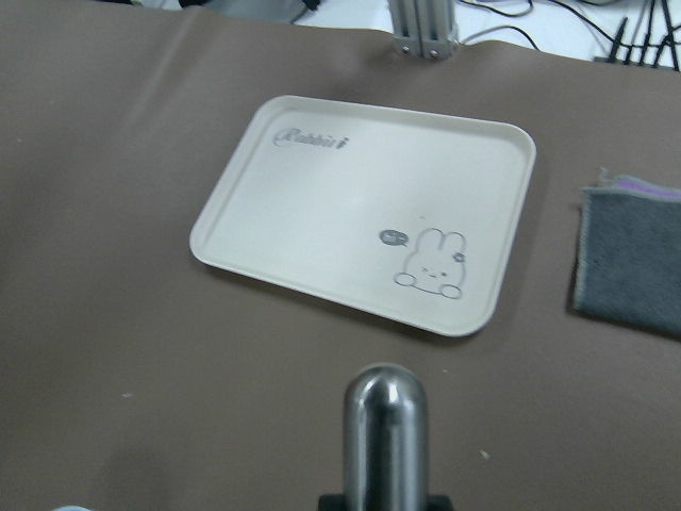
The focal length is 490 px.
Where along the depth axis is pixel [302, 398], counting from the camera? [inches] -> Around 16.2 inches.
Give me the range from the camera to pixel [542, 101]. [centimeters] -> Maybe 49.2 centimeters.
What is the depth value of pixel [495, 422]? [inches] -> It's roughly 14.5 inches from the lens.
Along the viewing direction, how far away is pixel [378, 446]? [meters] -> That's 0.103 meters.
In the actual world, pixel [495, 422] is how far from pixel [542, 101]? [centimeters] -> Close to 31.6 centimeters.
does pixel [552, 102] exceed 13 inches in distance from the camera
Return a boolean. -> True
